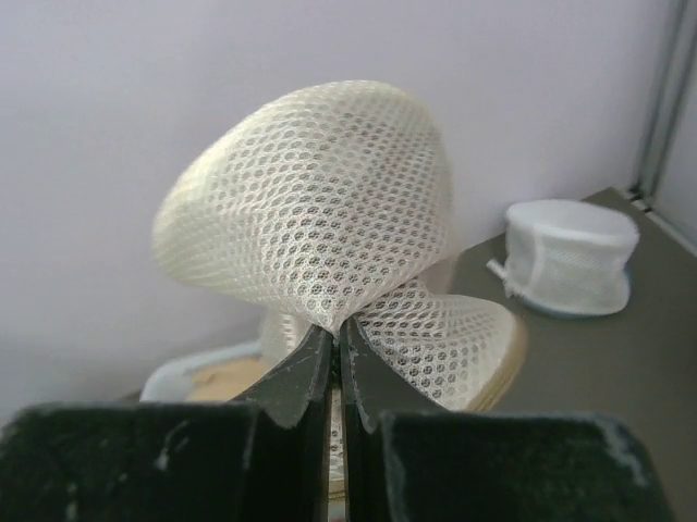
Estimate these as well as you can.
Camera distance of the whiter round pouch @ x=569, y=256 (cm)? Number only.
Answer: 53.4
Camera distance of point x=422, y=95 (cm)? Number only.
Answer: 49.7
Camera distance of the laundry bag @ x=316, y=207 (cm)? Number only.
Answer: 13.8
Camera distance of point x=159, y=66 (cm)? Number only.
Answer: 40.8
Camera distance of point x=50, y=99 (cm)? Number only.
Answer: 40.2
Camera distance of point x=17, y=183 (cm)? Number only.
Answer: 44.7
